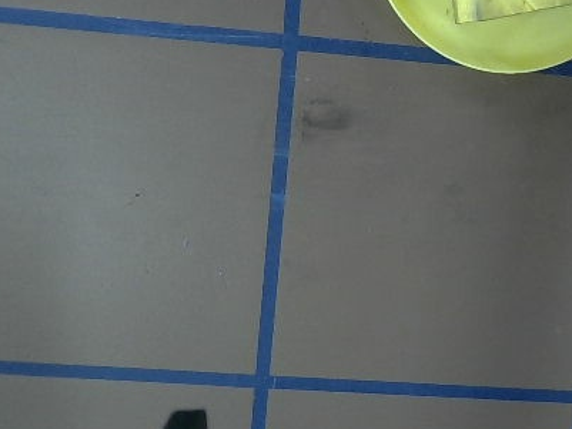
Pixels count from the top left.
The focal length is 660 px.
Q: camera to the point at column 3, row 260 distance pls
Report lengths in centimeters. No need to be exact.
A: 46 centimeters
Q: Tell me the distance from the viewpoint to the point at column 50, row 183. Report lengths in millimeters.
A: 449 millimeters
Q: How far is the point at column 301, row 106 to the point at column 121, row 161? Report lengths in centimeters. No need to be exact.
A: 12 centimeters
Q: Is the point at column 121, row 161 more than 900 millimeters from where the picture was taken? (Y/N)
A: N
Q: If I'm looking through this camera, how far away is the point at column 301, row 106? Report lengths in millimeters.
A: 431 millimeters
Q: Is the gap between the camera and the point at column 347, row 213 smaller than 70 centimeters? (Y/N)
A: Y
